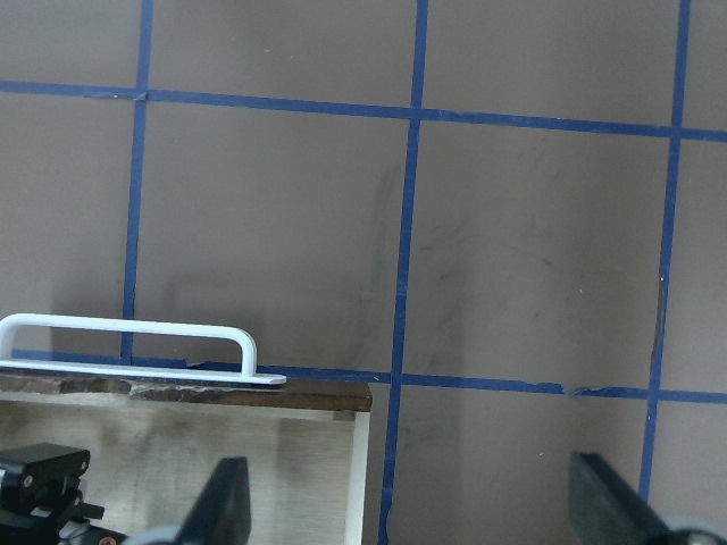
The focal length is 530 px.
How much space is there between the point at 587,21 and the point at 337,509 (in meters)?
0.463

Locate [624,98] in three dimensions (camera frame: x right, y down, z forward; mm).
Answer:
(232, -156, 478)

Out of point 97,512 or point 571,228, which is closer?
point 97,512

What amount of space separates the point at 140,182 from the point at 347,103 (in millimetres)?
199

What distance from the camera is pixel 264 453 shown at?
36.9 centimetres

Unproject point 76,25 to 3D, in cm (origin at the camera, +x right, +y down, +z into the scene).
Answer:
(-26.2, -21.7, 46.5)

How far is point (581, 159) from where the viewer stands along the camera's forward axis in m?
0.479

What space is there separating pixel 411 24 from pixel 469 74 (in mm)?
69

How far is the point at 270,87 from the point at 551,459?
1.401 ft

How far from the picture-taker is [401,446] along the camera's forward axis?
0.485 m

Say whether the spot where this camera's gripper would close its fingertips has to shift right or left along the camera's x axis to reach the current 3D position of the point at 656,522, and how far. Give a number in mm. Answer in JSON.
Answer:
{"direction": "right", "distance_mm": 50}

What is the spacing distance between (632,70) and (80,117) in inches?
19.70

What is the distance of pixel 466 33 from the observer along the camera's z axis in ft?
1.551

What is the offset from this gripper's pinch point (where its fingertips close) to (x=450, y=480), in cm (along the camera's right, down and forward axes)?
(6.4, 13.7, 32.8)

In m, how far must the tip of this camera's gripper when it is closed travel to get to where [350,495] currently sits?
0.209

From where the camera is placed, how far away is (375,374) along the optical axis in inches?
18.98

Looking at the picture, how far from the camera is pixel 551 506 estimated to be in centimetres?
49.0

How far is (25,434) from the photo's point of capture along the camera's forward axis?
1.220 ft

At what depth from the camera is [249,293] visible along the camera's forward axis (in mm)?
477

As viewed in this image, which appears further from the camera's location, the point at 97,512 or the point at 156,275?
the point at 156,275

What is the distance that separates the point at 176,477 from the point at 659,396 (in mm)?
424

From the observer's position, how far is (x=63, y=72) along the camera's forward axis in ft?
1.530

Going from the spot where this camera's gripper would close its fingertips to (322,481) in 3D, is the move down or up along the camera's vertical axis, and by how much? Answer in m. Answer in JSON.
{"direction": "down", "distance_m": 0.089}

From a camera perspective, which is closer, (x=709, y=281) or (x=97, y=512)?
(x=97, y=512)

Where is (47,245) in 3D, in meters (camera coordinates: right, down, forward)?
(-0.291, -0.021, 0.472)
